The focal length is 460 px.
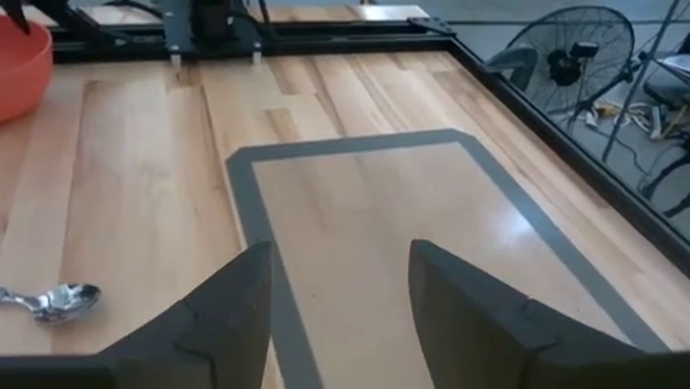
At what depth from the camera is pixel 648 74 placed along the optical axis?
290.0 cm

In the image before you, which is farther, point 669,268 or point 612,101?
point 612,101

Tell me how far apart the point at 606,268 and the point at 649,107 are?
2.733 metres

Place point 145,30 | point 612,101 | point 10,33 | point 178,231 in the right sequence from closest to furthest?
point 178,231
point 10,33
point 145,30
point 612,101

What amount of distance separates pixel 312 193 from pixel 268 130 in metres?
0.109

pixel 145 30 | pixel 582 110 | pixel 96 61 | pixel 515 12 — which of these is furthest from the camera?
pixel 515 12

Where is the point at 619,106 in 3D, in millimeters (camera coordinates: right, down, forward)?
(1485, -482, 2634)

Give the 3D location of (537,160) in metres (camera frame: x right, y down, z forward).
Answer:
(0.219, -0.040, 0.553)

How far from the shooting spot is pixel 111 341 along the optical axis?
30.3 cm

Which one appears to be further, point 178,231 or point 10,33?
point 10,33

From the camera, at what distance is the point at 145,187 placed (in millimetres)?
413

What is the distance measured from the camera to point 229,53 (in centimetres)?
59.7

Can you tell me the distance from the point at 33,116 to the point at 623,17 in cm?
226.8

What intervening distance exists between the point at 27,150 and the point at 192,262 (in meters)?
0.221

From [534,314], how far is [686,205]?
2171 mm

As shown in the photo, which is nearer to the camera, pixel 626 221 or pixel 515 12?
pixel 626 221

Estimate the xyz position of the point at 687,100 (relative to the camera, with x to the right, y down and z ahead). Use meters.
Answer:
(1.780, -0.493, 2.556)

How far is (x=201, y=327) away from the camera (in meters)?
0.064

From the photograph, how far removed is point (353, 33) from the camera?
0.714 metres

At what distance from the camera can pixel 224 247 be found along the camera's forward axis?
379mm

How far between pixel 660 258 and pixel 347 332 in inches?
12.62

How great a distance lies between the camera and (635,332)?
0.390 meters

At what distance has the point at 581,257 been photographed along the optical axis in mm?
445
